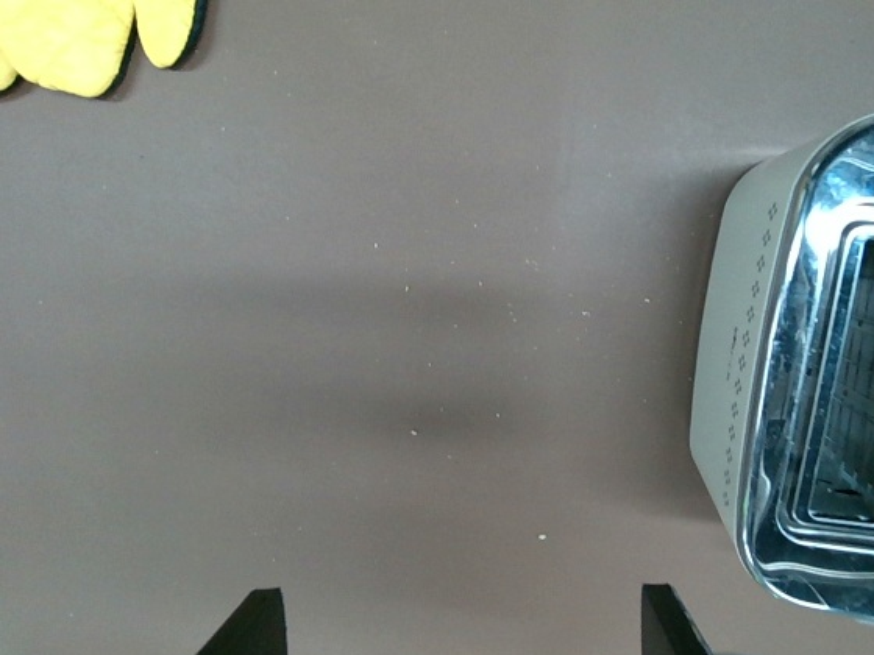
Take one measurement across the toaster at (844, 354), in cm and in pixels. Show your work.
Real size ≈ 23.8 cm
Opposite edges: (844, 128), (844, 613)
Size in the image = 613 - 128 = 485 px
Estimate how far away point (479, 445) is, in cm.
50.8
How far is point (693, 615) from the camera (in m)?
0.517
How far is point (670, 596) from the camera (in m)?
0.139
